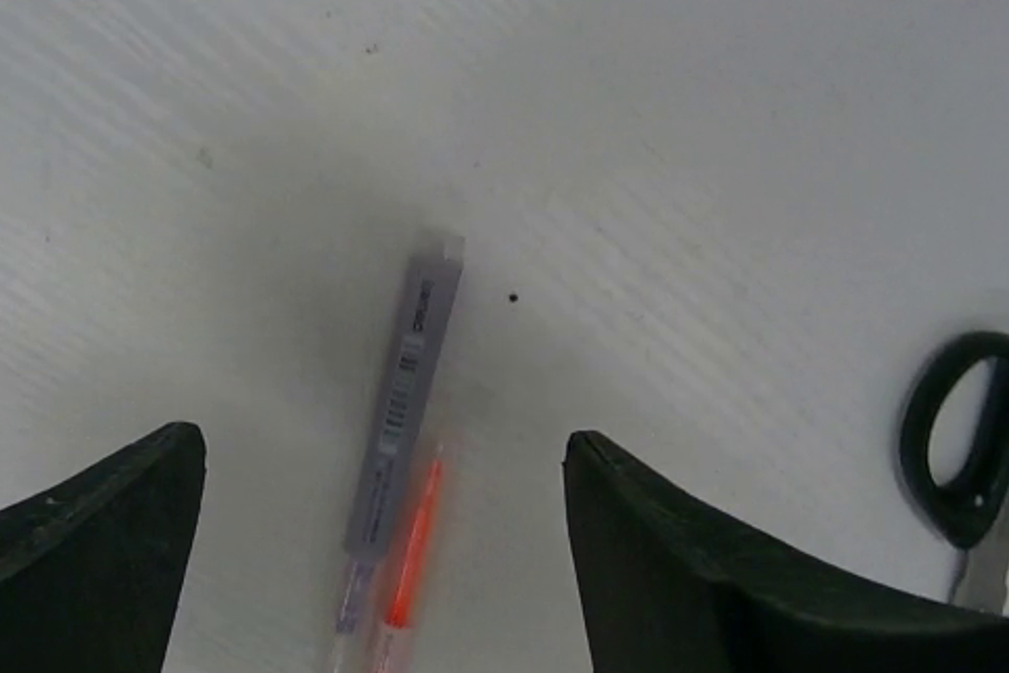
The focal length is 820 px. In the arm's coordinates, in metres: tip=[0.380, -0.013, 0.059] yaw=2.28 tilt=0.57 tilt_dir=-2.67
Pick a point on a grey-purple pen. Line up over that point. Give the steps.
Grey-purple pen: pixel (406, 427)
Spot straight below the gripper: (359, 362)
Error right in the picture ≈ 0.010 m
Error up in the picture ≈ -0.016 m
Picture right, in the arm's axes = (cos(yaw), sin(yaw)) = (cos(2.28), sin(2.28)) = (-0.651, 0.759)
Picture up, in the arm's axes = (-sin(yaw), cos(yaw)) = (-0.759, -0.651)
Move = error right * picture right + error up * picture up = 0.010 * (-0.651, 0.759) + (-0.016) * (-0.759, -0.651) = (0.006, 0.018) m
Target = tip + move = (0.380, -0.013) + (0.006, 0.018) = (0.386, 0.005) m
Distance to move = sqrt(0.006^2 + 0.018^2) = 0.019 m
Already lined up (within 0.02 m)? 0.019 < 0.02, so yes
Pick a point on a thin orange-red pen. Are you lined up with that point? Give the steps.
Thin orange-red pen: pixel (383, 671)
Spot straight below the gripper: (359, 362)
Error right in the picture ≈ 0.005 m
Error up in the picture ≈ -0.089 m
Picture right, in the arm's axes = (cos(yaw), sin(yaw)) = (cos(2.28), sin(2.28)) = (-0.651, 0.759)
Picture up, in the arm's axes = (-sin(yaw), cos(yaw)) = (-0.759, -0.651)
Move = error right * picture right + error up * picture up = 0.005 * (-0.651, 0.759) + (-0.089) * (-0.759, -0.651) = (0.064, 0.062) m
Target = tip + move = (0.380, -0.013) + (0.064, 0.062) = (0.444, 0.049) m
Distance to move = sqrt(0.064^2 + 0.062^2) = 0.089 m
Lined up (within 0.02 m)? 0.089 >= 0.02, so no
